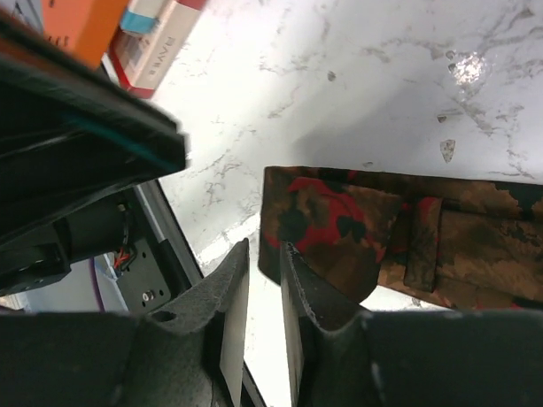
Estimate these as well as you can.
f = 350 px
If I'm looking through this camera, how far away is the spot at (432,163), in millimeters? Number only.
172
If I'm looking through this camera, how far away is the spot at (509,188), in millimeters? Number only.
150
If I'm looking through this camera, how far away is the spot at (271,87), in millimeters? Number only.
222
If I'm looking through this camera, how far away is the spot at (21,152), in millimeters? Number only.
88
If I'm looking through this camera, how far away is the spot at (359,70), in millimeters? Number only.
185
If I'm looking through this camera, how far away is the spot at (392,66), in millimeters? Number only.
175
